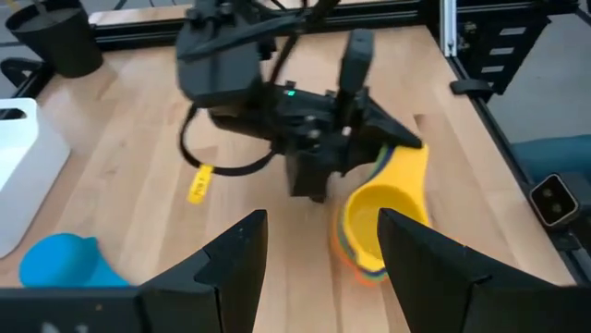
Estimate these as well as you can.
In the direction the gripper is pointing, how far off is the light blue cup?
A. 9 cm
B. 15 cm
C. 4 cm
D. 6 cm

B.

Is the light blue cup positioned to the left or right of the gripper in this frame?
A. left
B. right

A.

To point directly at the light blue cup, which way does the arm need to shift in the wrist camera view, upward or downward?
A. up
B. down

B.

